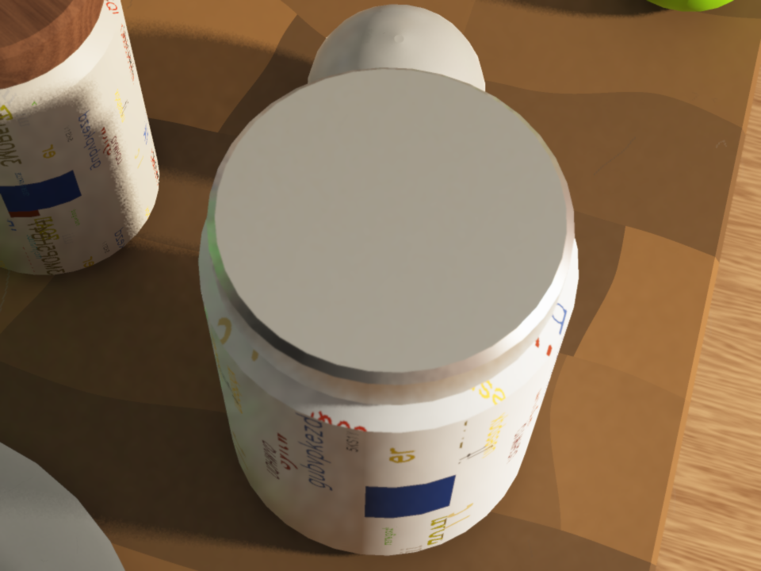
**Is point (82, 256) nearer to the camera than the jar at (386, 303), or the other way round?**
Pretty sure it's the jar at (386, 303).

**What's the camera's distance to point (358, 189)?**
About 29.9 centimeters from the camera.

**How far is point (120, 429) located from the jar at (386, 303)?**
14.4 centimeters or so.

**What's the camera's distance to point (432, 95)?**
That's 31.1 centimeters.

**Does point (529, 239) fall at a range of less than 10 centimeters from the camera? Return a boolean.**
false

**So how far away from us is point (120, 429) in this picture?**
Depth: 39.9 centimeters.

